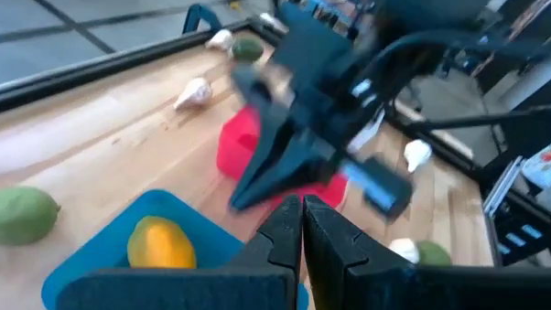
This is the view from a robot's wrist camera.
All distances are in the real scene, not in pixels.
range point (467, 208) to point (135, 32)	2325 mm
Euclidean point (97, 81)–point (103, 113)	71 mm
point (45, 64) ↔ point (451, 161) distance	1963 mm
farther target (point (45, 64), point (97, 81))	point (45, 64)
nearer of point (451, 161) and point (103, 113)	point (103, 113)
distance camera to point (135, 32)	2158 mm
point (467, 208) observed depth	639 mm
